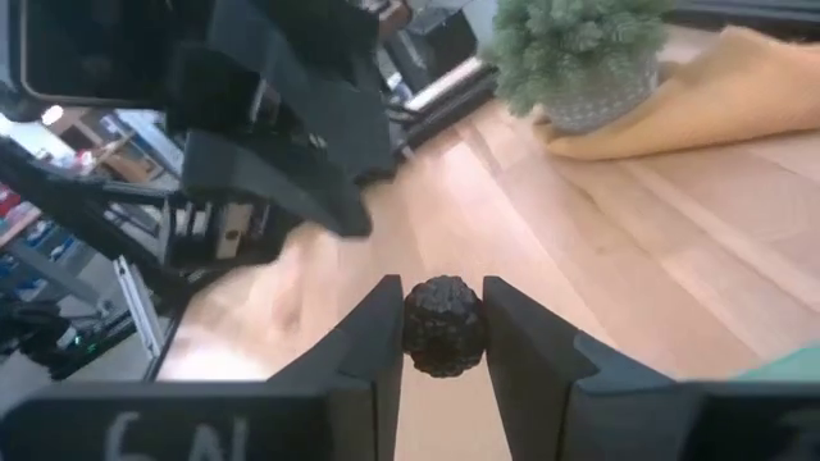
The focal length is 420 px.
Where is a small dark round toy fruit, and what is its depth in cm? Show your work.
Position in the image: (445, 324)
Opposite edges: (444, 277), (444, 377)
Apparent span = 377 - 277 = 100 px
Real span ≈ 2.4 cm
Distance from the camera = focal length × real span / apparent span = 420 × 2.4 / 100 = 10.1 cm
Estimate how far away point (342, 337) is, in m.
0.069
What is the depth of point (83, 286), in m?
3.523
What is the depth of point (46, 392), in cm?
3.4
